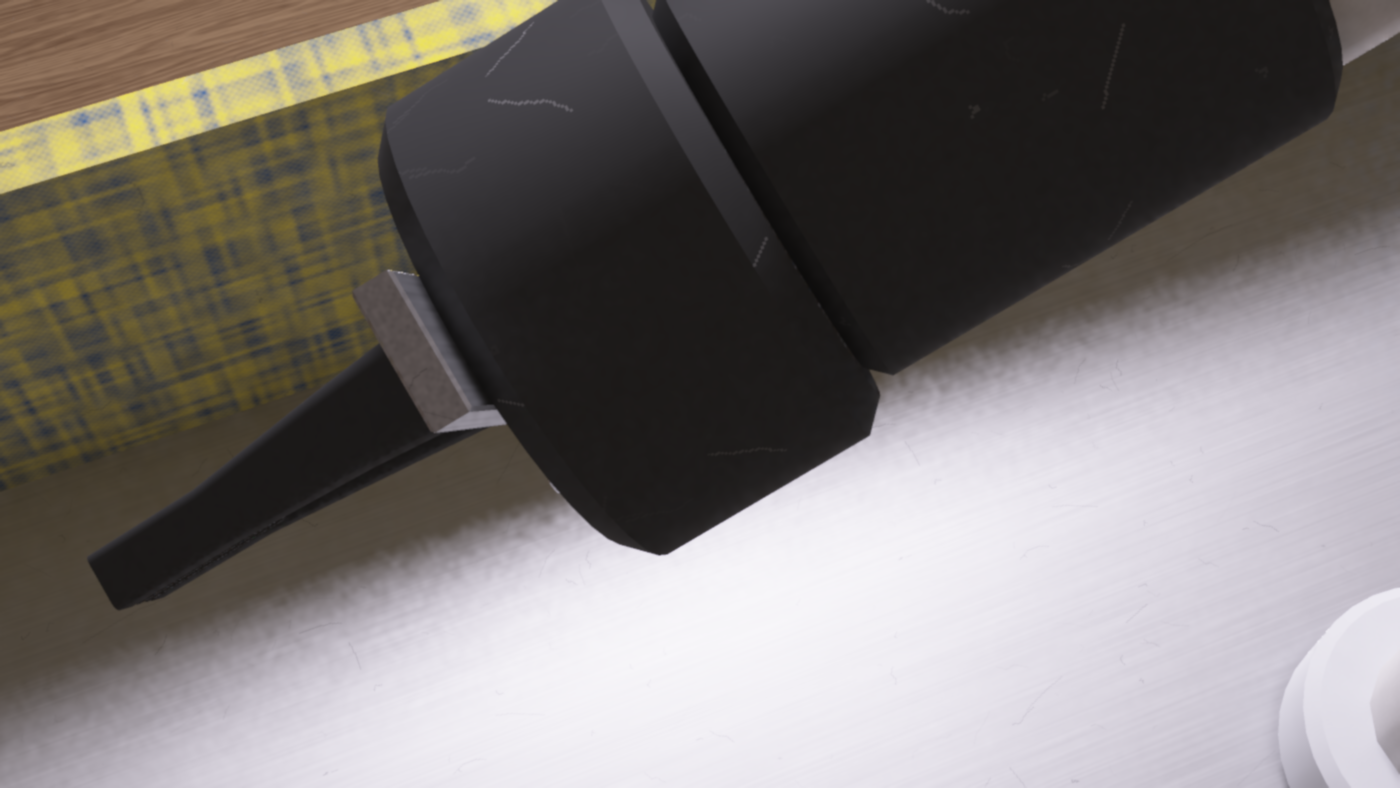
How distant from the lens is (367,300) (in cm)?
24.0

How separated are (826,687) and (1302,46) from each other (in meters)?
0.408

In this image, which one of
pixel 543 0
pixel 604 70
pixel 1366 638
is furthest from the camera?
pixel 1366 638

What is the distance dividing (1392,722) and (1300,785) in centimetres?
4.2

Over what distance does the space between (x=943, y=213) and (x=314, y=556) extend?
1.428ft

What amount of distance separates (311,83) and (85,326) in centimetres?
11.3

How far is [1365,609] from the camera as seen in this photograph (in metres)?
0.609

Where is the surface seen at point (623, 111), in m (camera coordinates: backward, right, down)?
(-0.244, -0.010, -0.035)

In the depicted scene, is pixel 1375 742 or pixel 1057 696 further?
pixel 1057 696

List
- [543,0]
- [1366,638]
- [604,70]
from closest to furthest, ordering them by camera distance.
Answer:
[604,70]
[543,0]
[1366,638]

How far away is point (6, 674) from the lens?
625 millimetres

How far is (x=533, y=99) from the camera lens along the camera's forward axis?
0.822 ft

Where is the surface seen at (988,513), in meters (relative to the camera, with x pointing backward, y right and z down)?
(-0.659, 0.097, 0.040)

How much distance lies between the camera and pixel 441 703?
0.624 m

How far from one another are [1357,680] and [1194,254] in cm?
17.9

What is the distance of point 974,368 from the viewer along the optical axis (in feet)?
2.247

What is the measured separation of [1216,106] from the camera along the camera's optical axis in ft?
0.817

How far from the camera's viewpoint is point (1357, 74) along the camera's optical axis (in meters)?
0.749

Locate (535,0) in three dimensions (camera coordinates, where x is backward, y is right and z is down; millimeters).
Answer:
(-561, -47, -113)

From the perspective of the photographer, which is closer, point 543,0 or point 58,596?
point 543,0

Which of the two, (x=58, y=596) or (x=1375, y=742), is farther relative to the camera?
(x=58, y=596)

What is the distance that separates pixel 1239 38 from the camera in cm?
24.4

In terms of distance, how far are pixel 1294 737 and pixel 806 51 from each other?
424 millimetres
